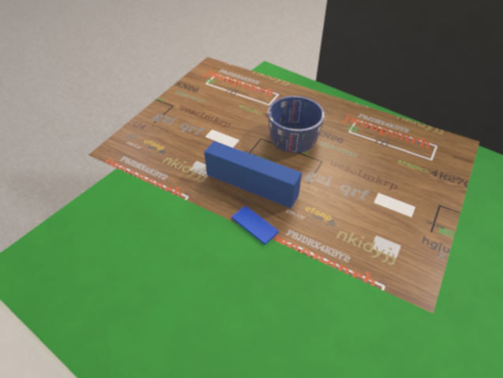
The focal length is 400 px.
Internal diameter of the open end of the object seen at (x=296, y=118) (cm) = 10
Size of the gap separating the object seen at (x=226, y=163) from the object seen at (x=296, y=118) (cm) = 8
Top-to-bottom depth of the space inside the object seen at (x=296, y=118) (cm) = 6
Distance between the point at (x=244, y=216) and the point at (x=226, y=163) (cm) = 9
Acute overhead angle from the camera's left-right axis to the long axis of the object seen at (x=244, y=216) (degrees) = 44
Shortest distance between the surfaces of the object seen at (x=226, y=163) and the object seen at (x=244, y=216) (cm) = 3
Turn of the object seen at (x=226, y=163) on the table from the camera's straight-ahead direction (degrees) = 63
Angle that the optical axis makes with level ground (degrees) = 48
